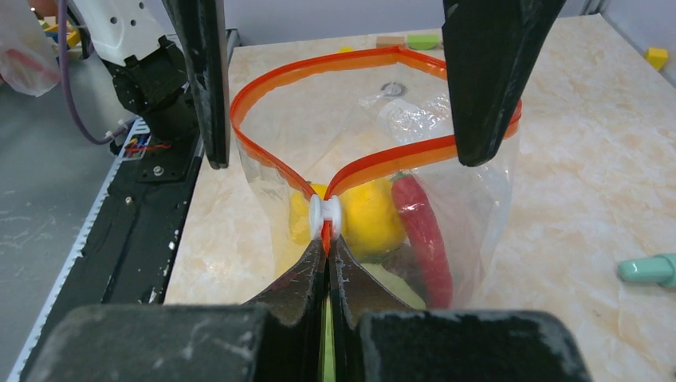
The depth of the teal stick near x=650, y=269 is 32.5 centimetres.
From the hand's current position, the teal stick near x=650, y=269 is to the right.
The gap from the gripper tips to the white slider near x=326, y=216 is around 2.7 centimetres.
